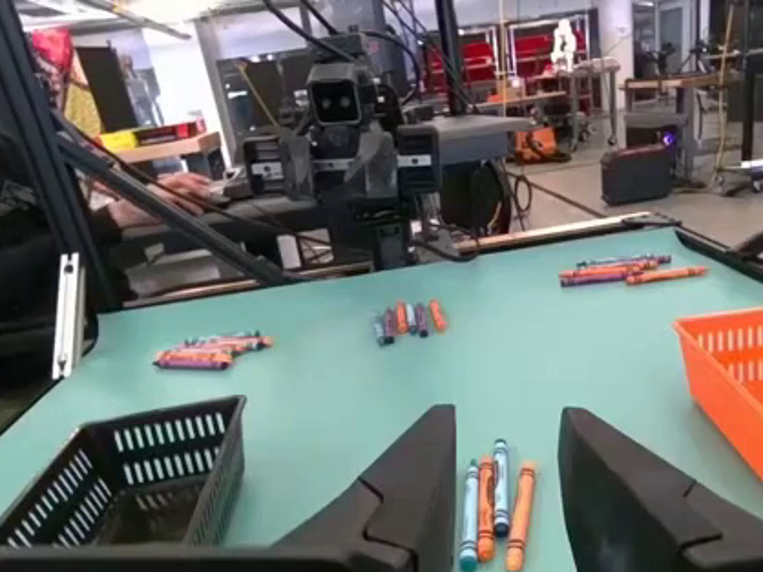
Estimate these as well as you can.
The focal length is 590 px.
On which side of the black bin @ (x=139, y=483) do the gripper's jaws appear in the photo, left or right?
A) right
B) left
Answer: A)
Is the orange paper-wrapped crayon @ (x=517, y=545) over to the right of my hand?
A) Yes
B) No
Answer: A)
